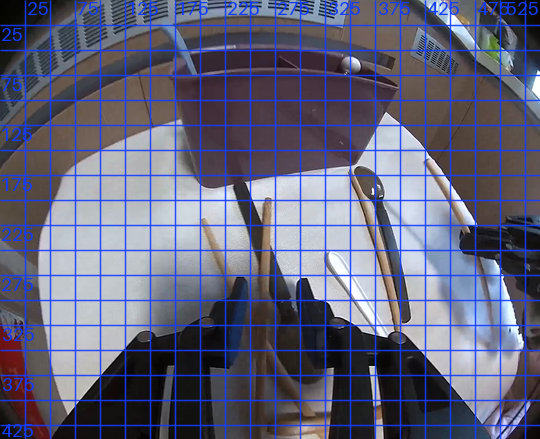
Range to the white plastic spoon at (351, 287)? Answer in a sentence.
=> Along the camera's viewing axis, the white plastic spoon at (351, 287) is 14.3cm out.
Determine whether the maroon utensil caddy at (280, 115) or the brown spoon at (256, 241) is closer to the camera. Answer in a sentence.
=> When the maroon utensil caddy at (280, 115) and the brown spoon at (256, 241) are compared by distance to the camera, the closer is the maroon utensil caddy.
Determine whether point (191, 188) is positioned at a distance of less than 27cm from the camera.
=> yes
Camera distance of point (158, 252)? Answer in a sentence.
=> From the lens, point (158, 252) is about 14.5cm away.
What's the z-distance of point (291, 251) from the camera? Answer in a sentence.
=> Point (291, 251) sits 15.4cm from the camera.
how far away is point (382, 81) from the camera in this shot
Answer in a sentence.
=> The distance between the lens and point (382, 81) is 14.2cm.
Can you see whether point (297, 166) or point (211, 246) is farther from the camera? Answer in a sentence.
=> Ranking point (297, 166) and point (211, 246) by depth, the farther comes out as point (297, 166).
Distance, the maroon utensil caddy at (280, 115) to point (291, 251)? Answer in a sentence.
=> The maroon utensil caddy at (280, 115) and point (291, 251) are 10.0cm apart.
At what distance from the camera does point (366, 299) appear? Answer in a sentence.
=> The photo places point (366, 299) at a depth of 13.8cm.
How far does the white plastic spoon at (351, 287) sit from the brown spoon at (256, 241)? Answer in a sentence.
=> The Euclidean distance from the brown spoon at (256, 241) to the white plastic spoon at (351, 287) measures 7.9cm.
